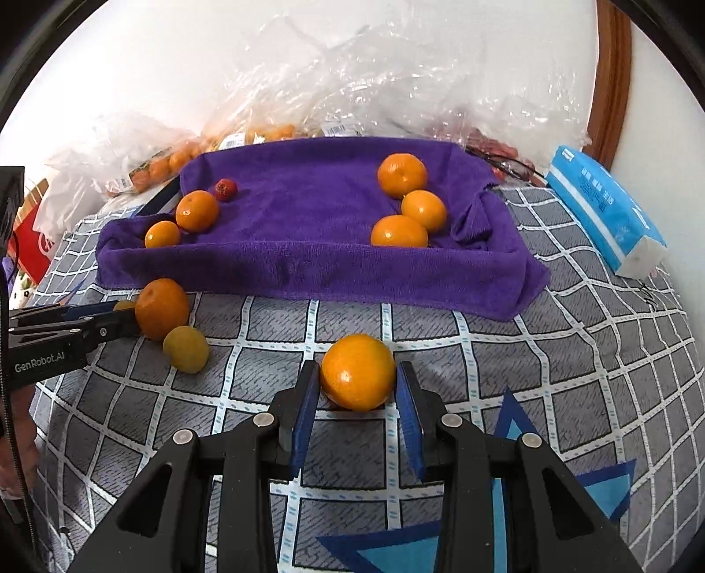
viewer distance to point <298, 331> (cm): 14.9
viewer distance to point <380, 320> (cm): 15.0
viewer distance to point <571, 355> (cm): 11.9
viewer distance to point <457, 167> (cm): 23.4
viewer distance to point <422, 223> (cm): 18.1
viewer distance to point <142, 377> (cm): 12.6
line length point <571, 355> to point <493, 378> (cm): 5.6
